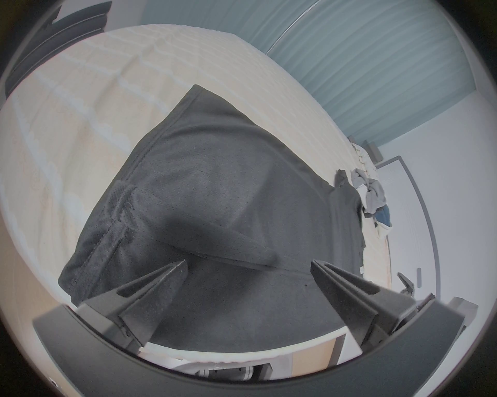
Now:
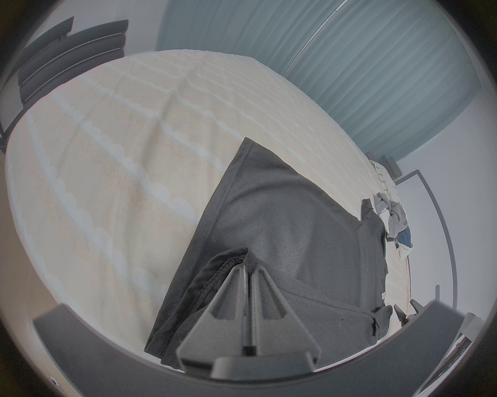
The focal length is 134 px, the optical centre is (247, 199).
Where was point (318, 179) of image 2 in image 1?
[283, 137]
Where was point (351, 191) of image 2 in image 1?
[324, 159]
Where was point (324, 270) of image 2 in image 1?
[283, 223]
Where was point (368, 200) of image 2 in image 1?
[343, 171]
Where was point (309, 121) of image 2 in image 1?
[283, 91]
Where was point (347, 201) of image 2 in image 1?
[318, 167]
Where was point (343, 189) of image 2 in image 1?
[313, 154]
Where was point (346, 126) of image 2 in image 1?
[328, 108]
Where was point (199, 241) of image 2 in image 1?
[127, 167]
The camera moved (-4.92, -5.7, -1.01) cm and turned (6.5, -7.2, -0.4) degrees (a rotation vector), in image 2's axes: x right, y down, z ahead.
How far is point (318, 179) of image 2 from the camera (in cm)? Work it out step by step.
In image 1: (283, 137)
Lens distortion: too large to triangulate
Depth ~ 28.2 cm
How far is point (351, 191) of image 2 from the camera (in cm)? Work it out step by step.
In image 1: (324, 159)
Lens distortion: too large to triangulate
Depth ~ 36.7 cm
